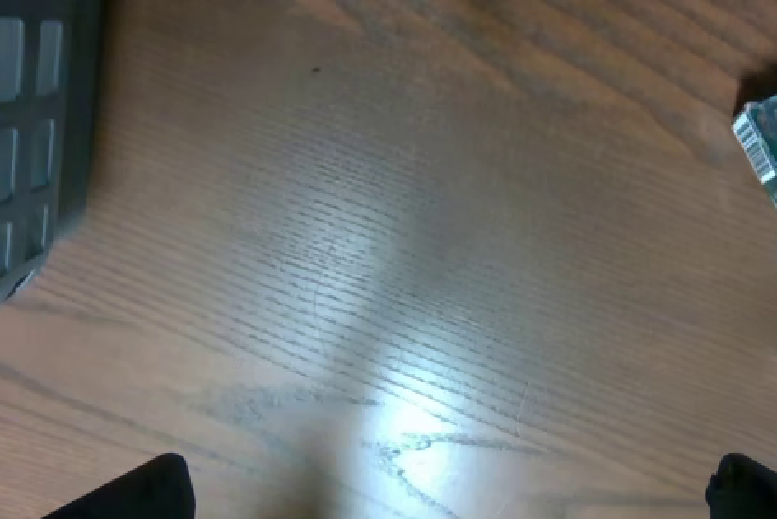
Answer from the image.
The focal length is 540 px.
Q: the small barcode located at (743,126) less than 30 cm from the end effector fingertips
True or false?
A: true
